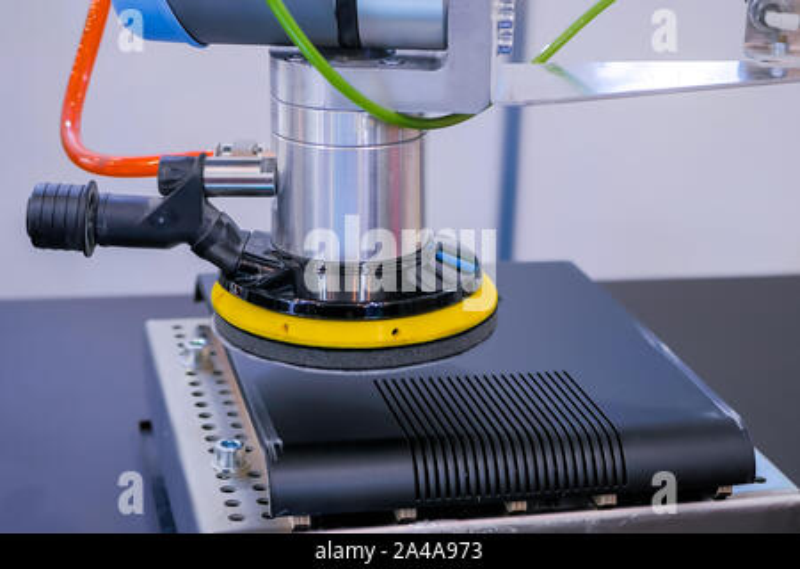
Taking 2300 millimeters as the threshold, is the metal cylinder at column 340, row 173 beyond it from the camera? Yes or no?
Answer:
no
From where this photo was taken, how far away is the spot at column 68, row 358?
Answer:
About 1209 millimeters from the camera.
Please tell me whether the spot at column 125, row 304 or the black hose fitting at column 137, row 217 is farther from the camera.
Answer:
The more distant is the spot at column 125, row 304.
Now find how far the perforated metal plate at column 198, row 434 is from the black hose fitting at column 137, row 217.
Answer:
approx 127 millimeters
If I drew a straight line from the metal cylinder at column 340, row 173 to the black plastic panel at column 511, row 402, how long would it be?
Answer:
It's about 149 millimeters.
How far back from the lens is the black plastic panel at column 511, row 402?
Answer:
Close to 952 millimeters.
